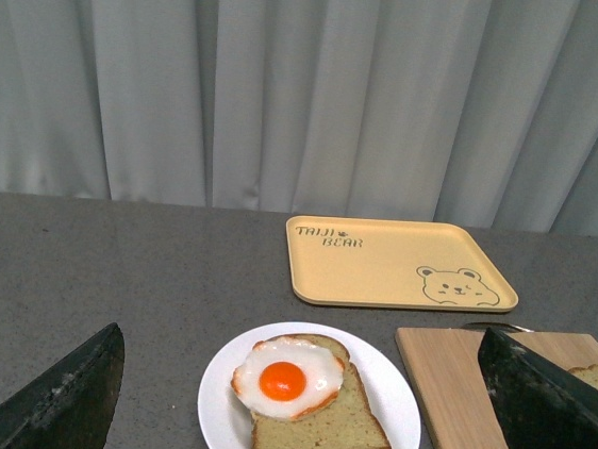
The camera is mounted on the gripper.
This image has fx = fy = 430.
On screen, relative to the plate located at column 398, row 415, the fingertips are higher.
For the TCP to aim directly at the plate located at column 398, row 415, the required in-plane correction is 4.5 in right and 9.5 in down.
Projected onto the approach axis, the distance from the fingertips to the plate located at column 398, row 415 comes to 7.1 in.
